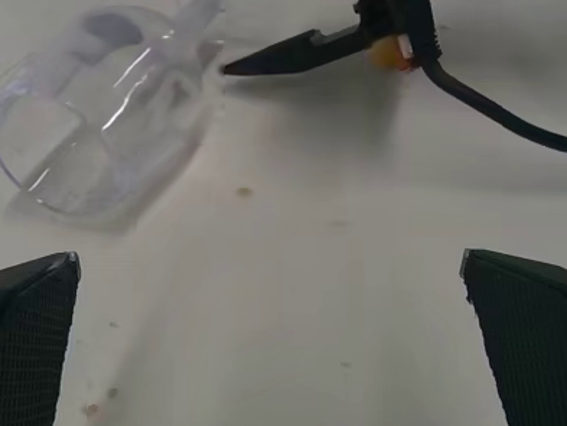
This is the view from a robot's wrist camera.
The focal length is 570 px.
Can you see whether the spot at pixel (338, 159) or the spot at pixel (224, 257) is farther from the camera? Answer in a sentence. The spot at pixel (338, 159) is farther.
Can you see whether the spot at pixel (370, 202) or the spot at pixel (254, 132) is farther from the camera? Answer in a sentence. The spot at pixel (254, 132) is farther.
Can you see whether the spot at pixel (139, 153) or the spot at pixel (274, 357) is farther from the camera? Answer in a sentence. The spot at pixel (139, 153) is farther.
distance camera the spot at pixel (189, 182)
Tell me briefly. 23.7 centimeters.
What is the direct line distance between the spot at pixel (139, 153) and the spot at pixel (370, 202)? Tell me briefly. Around 9.3 centimeters.
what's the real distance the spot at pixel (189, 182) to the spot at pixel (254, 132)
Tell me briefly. Somewhere around 4.4 centimeters.
